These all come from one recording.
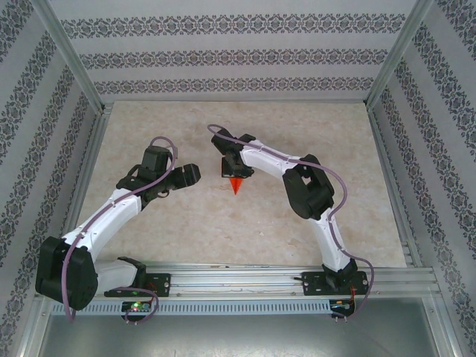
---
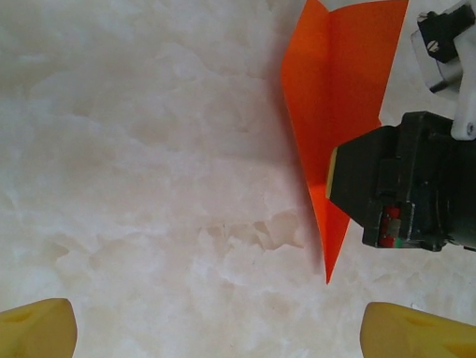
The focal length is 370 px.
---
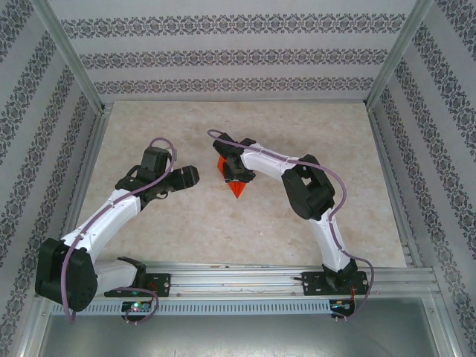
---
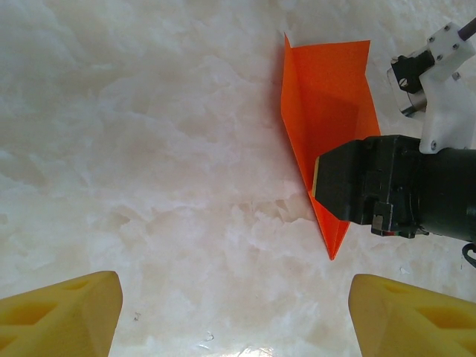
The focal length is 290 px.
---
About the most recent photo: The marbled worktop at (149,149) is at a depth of 21 centimeters.
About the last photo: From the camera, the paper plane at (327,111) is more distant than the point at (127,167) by 7 centimeters.
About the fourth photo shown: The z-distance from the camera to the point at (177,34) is 23 centimeters.
